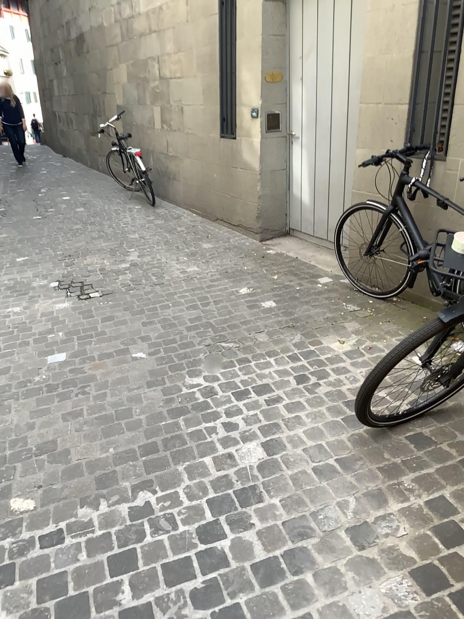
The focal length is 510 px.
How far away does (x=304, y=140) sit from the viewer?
4.75 meters

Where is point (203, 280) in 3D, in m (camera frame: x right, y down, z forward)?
(-0.23, -0.18, 4.20)

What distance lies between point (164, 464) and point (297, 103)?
3.68 metres

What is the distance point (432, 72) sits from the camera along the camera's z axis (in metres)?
3.15

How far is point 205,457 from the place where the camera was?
2.22 metres

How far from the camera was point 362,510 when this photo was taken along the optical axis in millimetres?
1886

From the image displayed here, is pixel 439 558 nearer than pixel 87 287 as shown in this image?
Yes

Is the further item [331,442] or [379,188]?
[379,188]

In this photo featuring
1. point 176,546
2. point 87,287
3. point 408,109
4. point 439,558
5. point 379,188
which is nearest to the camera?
point 439,558

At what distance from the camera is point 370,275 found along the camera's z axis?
3809mm

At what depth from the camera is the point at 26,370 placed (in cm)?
303

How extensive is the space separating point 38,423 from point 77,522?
29.3 inches

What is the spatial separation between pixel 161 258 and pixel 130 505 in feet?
9.99

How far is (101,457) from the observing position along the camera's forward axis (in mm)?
2266

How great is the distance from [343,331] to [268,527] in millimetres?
1574

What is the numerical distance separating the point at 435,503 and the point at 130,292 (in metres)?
2.77

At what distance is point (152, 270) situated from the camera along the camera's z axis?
448cm

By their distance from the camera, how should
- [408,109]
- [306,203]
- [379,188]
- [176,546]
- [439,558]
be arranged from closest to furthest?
[439,558], [176,546], [408,109], [379,188], [306,203]

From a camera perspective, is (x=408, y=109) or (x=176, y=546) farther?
(x=408, y=109)

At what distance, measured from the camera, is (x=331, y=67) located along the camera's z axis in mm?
4184

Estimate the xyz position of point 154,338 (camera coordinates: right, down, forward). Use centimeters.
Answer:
(-49, 23, 328)

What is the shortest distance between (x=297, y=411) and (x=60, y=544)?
1.18 m

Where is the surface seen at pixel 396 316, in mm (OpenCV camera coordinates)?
(1064, 90, 3309)
